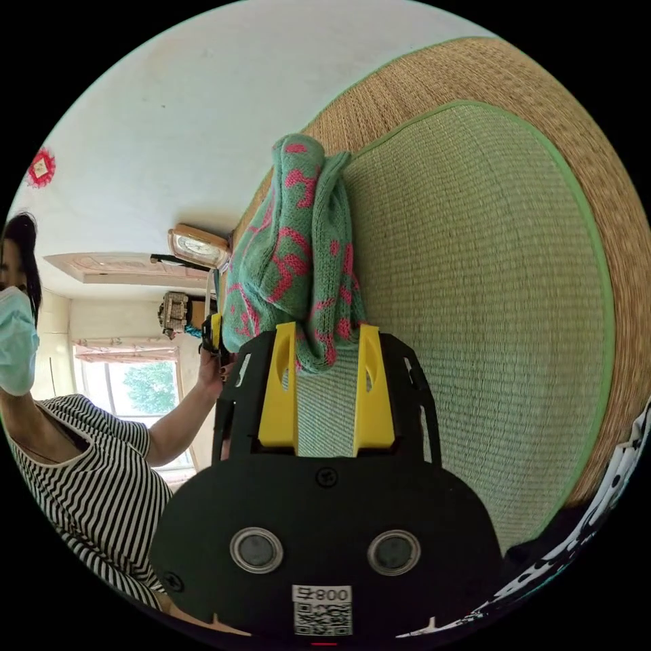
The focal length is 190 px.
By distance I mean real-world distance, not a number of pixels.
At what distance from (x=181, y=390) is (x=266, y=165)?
313.4 centimetres

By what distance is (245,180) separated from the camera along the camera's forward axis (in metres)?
0.463

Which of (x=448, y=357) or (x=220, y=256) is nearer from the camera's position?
(x=448, y=357)

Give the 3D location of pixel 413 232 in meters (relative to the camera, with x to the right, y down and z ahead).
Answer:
(0.077, -0.089, 0.151)

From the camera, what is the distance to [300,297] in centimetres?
16.6

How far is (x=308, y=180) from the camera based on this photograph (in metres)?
0.144

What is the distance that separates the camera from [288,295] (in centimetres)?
16.2

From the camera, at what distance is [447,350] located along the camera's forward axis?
131mm

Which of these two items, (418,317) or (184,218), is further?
(184,218)

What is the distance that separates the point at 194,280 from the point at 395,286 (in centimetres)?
218.0

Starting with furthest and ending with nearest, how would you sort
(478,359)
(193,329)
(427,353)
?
(193,329) > (427,353) > (478,359)

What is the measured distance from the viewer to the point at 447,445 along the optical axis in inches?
4.80

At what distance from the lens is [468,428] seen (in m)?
0.112

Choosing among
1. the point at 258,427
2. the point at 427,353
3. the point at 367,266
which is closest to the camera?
the point at 258,427

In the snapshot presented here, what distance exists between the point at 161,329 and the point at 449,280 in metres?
3.185

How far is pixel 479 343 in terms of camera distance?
0.368 ft

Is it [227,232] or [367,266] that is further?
[227,232]

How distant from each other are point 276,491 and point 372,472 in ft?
0.091

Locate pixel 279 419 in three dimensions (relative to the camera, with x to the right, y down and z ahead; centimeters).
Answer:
(-1.9, 3.3, 6.6)

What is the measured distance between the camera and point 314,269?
159mm

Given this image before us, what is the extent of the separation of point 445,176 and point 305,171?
128mm

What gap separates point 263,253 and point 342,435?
21.6 cm

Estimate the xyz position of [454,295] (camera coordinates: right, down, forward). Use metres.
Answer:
(0.097, -0.027, 0.127)
